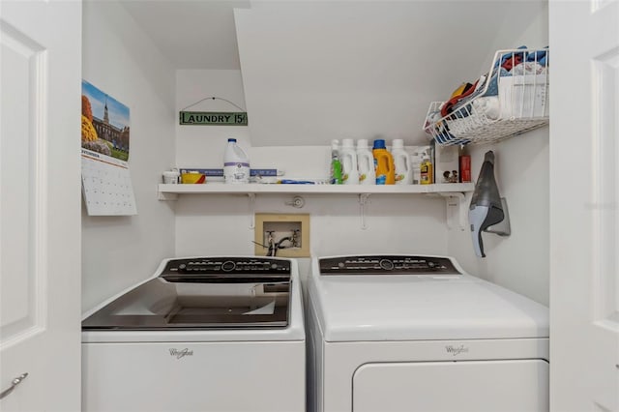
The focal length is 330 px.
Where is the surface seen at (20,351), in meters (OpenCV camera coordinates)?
(-0.66, 0.33, 0.76)

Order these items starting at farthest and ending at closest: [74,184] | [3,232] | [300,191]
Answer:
[300,191] → [74,184] → [3,232]

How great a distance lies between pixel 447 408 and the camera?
1010mm

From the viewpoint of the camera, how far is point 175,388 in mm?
1021

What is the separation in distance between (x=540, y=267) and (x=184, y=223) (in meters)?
1.94

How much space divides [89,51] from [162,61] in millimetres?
749

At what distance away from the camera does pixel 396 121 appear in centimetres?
202

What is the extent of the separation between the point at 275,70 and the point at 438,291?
1353 millimetres

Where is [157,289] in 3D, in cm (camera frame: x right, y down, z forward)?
(-70, 39, 153)

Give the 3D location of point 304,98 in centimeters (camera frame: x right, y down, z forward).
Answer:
(-3, -62, 190)

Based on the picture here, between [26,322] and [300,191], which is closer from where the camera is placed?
[26,322]

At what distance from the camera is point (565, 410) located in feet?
2.97

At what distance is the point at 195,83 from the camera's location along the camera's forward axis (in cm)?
217

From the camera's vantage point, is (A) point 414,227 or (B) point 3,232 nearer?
(B) point 3,232

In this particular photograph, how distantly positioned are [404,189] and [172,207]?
4.72 ft

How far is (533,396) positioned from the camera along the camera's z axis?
1018 millimetres

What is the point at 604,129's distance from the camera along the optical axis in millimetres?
782

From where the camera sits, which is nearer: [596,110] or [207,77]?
[596,110]

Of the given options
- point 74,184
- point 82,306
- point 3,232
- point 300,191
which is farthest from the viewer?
point 300,191

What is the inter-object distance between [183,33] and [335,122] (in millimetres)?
963

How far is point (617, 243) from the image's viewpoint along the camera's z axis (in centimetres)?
76

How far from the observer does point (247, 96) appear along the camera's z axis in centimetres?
187

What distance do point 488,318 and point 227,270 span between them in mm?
1310
